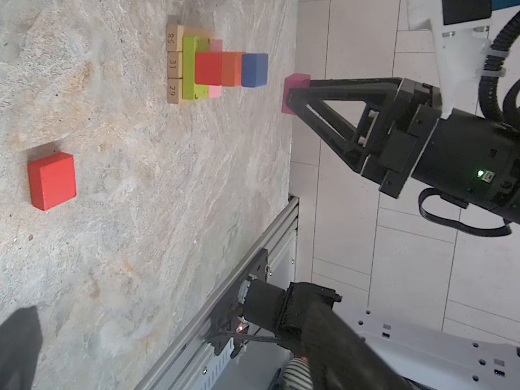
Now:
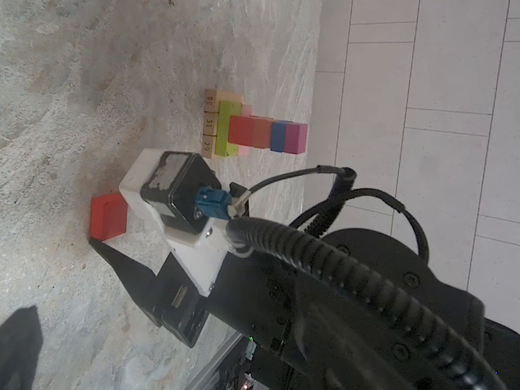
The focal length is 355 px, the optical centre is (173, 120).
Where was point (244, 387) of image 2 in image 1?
[239, 329]
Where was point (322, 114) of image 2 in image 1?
[308, 48]
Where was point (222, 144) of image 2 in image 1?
[189, 86]
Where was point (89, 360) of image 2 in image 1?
[54, 332]
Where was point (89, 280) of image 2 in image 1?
[40, 252]
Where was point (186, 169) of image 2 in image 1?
moved
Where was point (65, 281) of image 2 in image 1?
[9, 256]
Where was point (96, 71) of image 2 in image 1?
[11, 9]
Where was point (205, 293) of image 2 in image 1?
moved
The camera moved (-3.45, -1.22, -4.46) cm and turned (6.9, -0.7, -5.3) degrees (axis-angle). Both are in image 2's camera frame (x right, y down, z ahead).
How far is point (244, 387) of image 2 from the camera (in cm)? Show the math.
In image 1: (239, 329)
Lens distortion: small, but non-square pixels can throw off triangulation
Depth by eye: about 57.8 cm
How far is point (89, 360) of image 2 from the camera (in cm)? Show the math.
In image 1: (54, 332)
Lens distortion: small, but non-square pixels can throw off triangulation
Depth by eye: about 31.0 cm
